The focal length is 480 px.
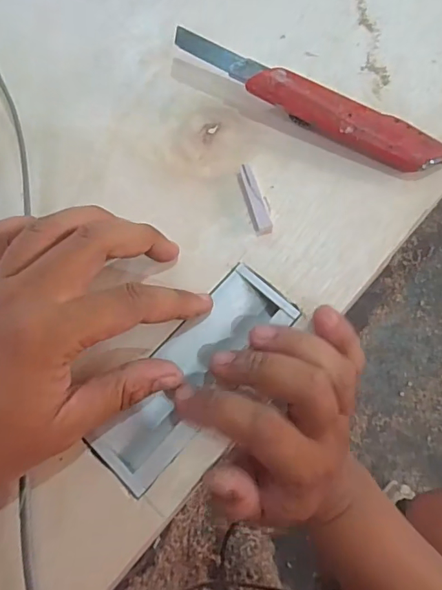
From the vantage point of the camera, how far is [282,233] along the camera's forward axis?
0.29m

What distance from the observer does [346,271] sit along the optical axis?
28.0cm

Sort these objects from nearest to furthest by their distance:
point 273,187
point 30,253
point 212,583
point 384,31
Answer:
point 30,253 → point 273,187 → point 384,31 → point 212,583

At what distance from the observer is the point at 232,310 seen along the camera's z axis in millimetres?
287

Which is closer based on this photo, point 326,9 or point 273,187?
point 273,187

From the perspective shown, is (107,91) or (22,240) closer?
(22,240)

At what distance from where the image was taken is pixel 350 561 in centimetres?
32.7

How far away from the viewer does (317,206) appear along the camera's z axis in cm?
29.7

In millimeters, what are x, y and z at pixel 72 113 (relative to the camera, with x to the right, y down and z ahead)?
(-104, -127, 337)

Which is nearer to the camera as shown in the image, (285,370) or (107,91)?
(285,370)

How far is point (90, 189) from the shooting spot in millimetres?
320

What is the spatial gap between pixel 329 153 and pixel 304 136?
0.02 m

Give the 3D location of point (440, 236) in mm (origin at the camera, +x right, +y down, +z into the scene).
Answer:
(411, -110, 877)

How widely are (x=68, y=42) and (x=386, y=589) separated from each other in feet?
1.45

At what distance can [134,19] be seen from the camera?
36.7cm

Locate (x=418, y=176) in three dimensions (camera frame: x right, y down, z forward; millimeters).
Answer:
(125, -75, 294)

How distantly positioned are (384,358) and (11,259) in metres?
0.70

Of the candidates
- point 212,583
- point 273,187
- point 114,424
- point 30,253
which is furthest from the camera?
point 212,583

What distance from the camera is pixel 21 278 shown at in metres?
0.24

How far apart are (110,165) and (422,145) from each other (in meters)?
0.20

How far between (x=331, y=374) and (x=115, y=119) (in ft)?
0.74

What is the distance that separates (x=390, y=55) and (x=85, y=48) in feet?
0.75

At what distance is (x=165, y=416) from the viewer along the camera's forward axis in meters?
0.28
